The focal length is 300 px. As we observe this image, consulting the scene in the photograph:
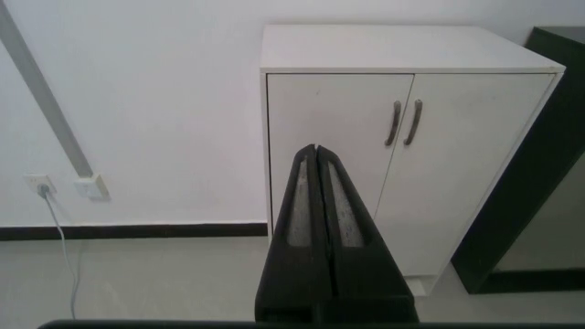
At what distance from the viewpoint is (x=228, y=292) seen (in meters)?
1.006

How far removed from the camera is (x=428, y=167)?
2.069 ft

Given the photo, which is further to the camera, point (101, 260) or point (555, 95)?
point (101, 260)

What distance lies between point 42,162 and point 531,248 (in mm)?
1473

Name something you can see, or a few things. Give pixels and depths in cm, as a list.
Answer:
- white cabinet [338, 119]: 53.8 cm

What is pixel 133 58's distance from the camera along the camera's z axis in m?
0.725

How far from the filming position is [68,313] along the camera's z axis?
0.912m

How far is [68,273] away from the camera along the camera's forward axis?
1041mm

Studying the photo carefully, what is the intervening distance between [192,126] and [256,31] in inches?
12.69

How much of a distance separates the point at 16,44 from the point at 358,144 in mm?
801

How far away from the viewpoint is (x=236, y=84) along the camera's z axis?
0.781 m

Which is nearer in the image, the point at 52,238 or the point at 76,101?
the point at 76,101

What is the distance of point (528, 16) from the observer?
0.720 m

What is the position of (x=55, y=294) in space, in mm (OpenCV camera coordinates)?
(-785, 419, 991)

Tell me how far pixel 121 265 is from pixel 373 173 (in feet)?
3.131

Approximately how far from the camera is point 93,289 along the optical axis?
3.298ft

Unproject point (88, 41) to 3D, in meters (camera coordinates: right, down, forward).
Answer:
(-0.475, -0.297, 0.696)

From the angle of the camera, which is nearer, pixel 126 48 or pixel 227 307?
pixel 126 48
